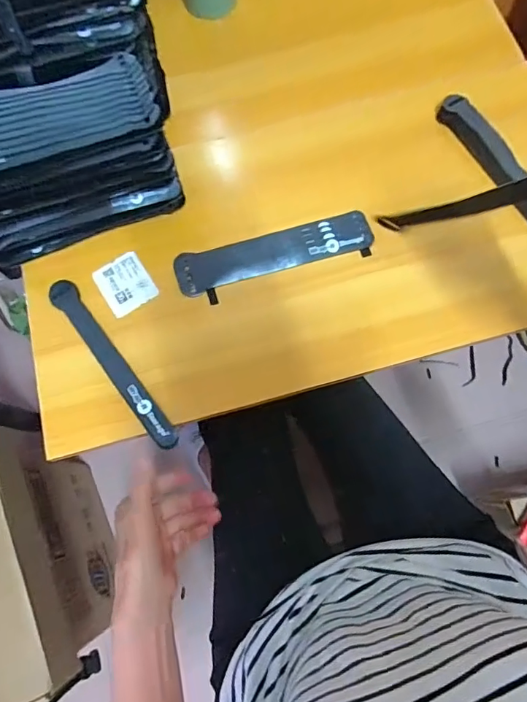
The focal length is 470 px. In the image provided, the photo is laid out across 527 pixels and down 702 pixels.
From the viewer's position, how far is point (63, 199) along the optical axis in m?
0.44

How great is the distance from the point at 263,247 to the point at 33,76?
26.5 cm

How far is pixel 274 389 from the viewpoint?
457mm

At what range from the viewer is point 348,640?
315 millimetres

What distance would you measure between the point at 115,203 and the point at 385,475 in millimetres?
424

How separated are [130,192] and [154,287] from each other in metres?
0.10

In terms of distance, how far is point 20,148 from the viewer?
393mm

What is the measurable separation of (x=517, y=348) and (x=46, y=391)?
33.67 inches

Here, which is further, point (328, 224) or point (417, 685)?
point (328, 224)

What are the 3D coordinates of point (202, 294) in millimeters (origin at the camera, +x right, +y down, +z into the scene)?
(-61, -57, 469)

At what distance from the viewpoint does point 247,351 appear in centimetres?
45.9

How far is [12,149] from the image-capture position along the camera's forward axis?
0.39 meters

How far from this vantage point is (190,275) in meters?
0.47

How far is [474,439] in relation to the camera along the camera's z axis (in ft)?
2.99

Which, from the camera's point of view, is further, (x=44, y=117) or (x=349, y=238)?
(x=349, y=238)

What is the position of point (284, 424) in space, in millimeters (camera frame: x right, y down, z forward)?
(26, 91, 579)

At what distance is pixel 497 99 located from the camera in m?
0.56

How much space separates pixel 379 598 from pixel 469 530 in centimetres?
20.2

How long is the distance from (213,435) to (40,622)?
0.944 ft

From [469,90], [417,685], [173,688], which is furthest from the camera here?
[469,90]

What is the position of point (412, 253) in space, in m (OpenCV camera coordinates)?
(0.150, -0.098, 0.469)

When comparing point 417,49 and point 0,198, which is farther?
point 417,49

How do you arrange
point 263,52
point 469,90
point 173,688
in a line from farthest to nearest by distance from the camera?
1. point 263,52
2. point 469,90
3. point 173,688
